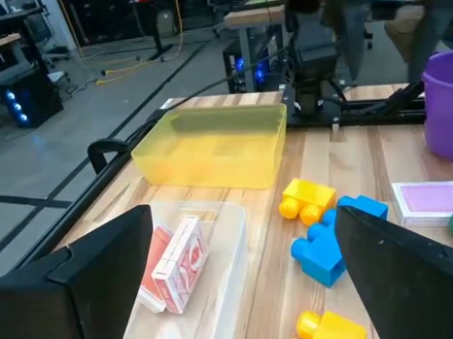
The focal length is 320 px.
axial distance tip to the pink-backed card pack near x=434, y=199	266 millimetres
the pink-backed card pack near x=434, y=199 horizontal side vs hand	right
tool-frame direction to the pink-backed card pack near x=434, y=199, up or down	down
